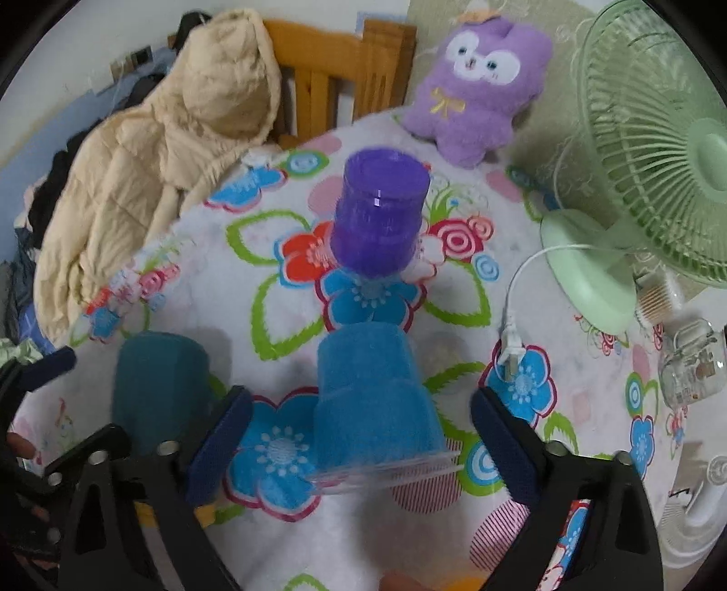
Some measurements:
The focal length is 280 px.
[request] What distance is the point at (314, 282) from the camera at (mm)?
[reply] It's roughly 205 millimeters from the lens.
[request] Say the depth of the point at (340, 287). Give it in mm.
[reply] Roughly 205 millimeters.
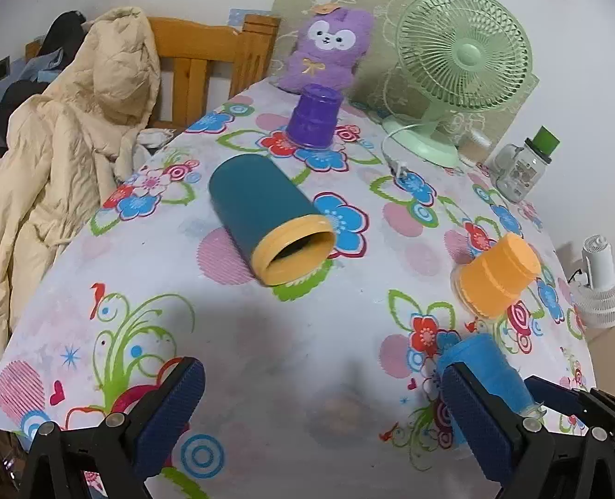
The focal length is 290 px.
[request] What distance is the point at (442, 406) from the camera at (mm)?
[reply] It's roughly 183 millimeters from the lens.
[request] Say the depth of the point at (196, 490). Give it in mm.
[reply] Roughly 111 millimeters.
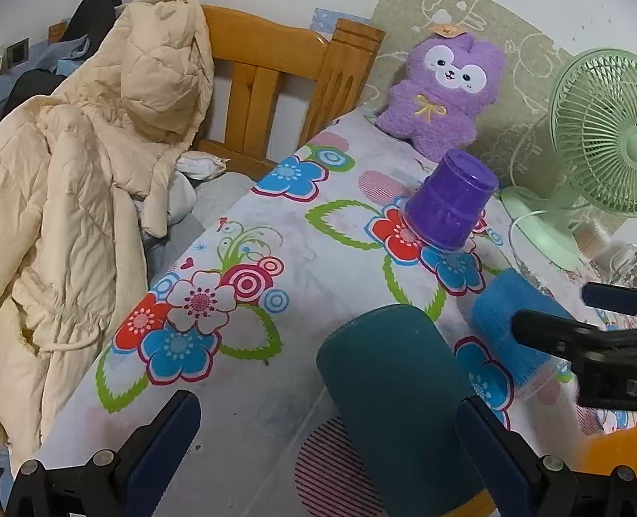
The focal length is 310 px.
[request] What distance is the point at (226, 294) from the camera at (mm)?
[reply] It's roughly 179 millimeters from the lens.
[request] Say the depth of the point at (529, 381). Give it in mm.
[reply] Roughly 161 millimeters.
